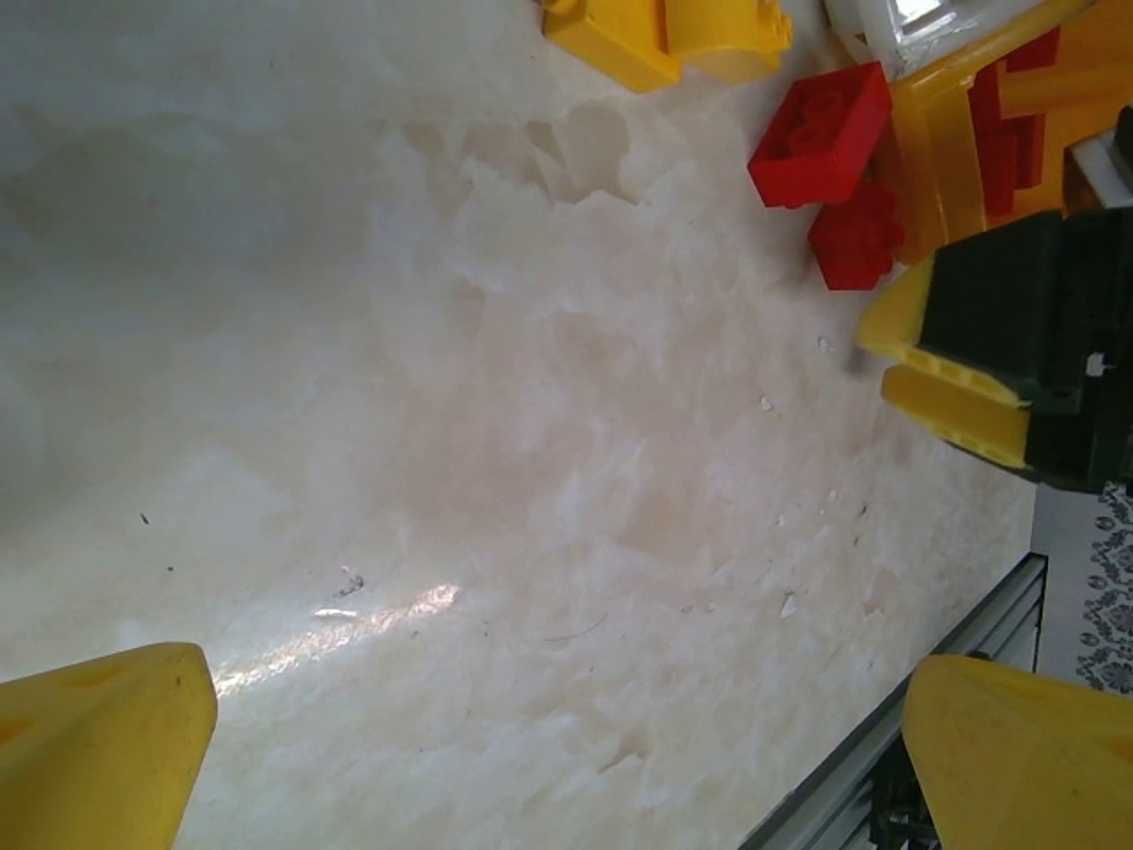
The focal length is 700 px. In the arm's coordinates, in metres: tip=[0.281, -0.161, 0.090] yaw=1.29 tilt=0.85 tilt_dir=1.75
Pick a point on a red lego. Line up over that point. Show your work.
Red lego: at (820, 140)
Where the gripper would land: (300, 560)
Error right in the picture: about 0.171 m
Error up in the picture: about 0.116 m
Picture right, in the arm's axes = (cos(yaw), sin(yaw)) = (cos(1.29), sin(1.29)) = (0.277, 0.961)
Picture up, in the arm's axes = (-sin(yaw), cos(yaw)) = (-0.961, 0.277)
Move = error right * picture right + error up * picture up = 0.171 * (0.277, 0.961) + 0.116 * (-0.961, 0.277) = (-0.064, 0.196) m
Target = tip + move = (0.281, -0.161) + (-0.064, 0.196) = (0.217, 0.035) m
Distance to move = sqrt((-0.064)^2 + 0.196^2) = 0.206 m
Already lined up (within 0.02 m)? 0.206 >= 0.02, so no
